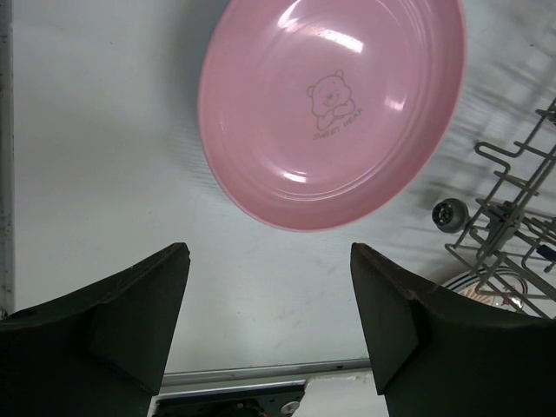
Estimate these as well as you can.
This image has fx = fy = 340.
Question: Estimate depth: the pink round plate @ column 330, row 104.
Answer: 25.1 cm

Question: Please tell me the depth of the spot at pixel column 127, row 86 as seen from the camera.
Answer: 21.3 cm

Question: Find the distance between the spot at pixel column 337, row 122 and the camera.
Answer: 26.0 cm

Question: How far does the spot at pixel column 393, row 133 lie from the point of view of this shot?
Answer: 28.1 cm

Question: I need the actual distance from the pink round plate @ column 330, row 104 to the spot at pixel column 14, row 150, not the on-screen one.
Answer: 21.3 cm

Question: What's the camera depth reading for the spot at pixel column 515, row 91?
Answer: 31.5 cm

